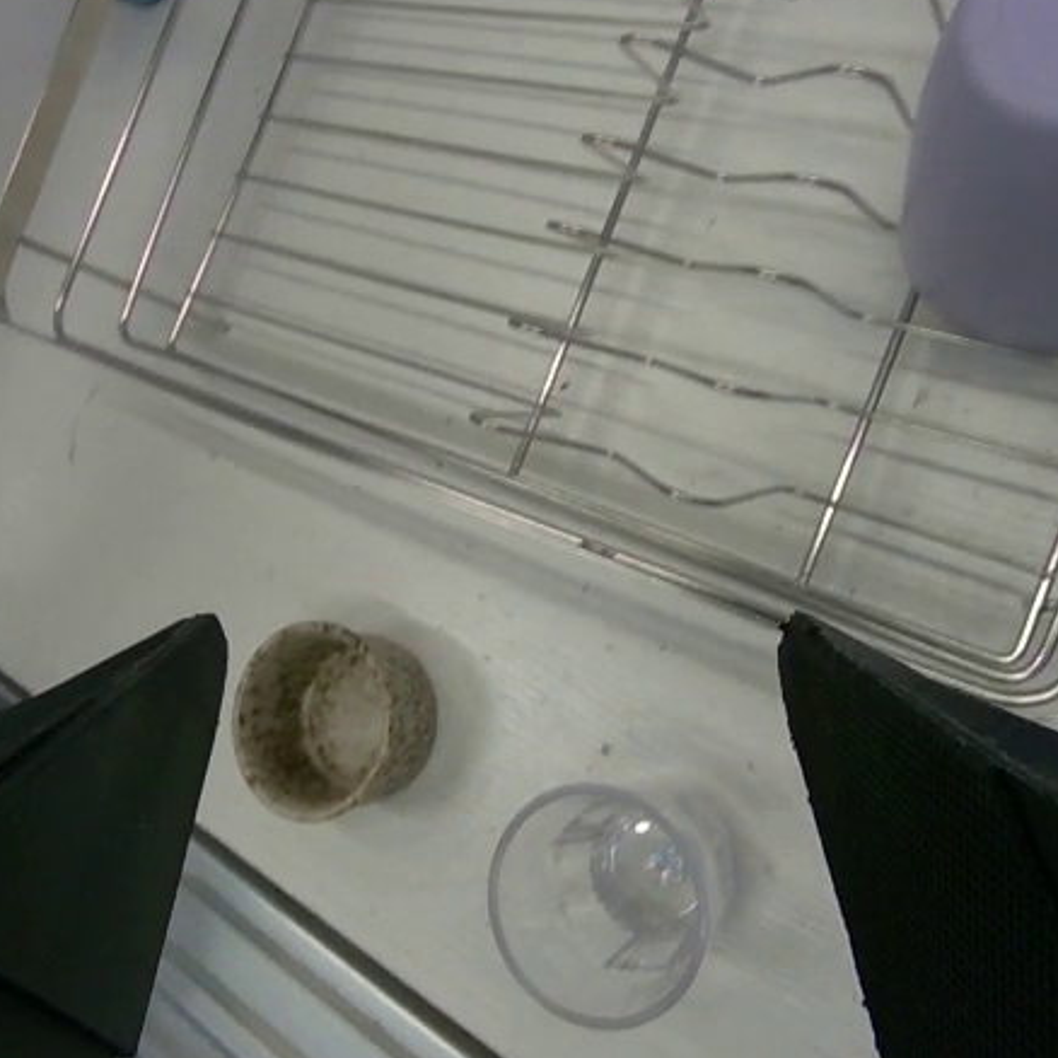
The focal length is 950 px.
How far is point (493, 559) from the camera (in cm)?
36.9
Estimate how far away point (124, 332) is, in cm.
48.1
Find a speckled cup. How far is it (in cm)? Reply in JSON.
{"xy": [332, 704], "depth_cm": 38.3}
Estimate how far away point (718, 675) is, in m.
0.33
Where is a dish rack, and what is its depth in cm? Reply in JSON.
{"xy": [498, 206], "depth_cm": 39.7}
